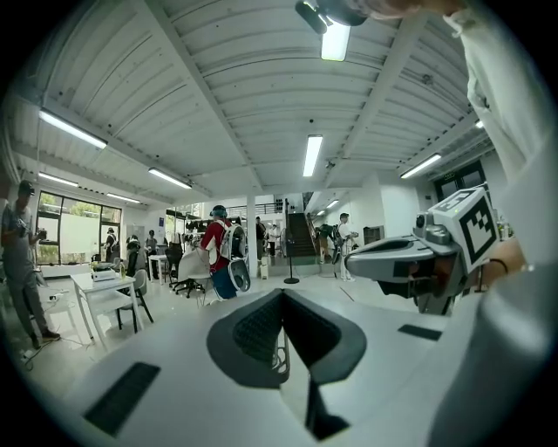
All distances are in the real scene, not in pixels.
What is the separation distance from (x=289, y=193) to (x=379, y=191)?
252.4 centimetres

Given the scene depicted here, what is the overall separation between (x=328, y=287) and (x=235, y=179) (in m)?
3.60

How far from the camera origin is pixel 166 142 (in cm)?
166.1

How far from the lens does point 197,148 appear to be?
203.4 cm

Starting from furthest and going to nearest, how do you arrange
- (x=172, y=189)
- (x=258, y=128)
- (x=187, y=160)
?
(x=172, y=189), (x=187, y=160), (x=258, y=128)

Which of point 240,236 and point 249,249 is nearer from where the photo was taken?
point 240,236

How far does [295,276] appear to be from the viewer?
3681mm

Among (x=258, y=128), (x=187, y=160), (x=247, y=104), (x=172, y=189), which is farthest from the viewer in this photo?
(x=172, y=189)

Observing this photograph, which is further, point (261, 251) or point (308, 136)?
point (261, 251)

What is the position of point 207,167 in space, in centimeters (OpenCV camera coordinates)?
(-163.0, -131.2, 270.0)

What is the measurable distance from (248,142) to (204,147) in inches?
32.27

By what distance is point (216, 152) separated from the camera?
224.2 centimetres

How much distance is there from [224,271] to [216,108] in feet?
6.66

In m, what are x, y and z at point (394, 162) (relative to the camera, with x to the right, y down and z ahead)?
(2.897, -1.516, 2.458)

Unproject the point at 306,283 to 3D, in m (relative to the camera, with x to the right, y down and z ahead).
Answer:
(0.690, 1.459, 3.003)

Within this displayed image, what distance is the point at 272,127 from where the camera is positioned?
1763 millimetres

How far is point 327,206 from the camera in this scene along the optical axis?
15.908ft

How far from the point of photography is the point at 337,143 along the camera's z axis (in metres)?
2.12

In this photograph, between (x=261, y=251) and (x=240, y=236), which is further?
(x=261, y=251)

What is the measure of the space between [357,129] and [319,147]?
70.0cm

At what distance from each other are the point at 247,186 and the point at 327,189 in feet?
8.20

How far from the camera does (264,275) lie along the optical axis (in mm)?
3679

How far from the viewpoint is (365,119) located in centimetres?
130.2
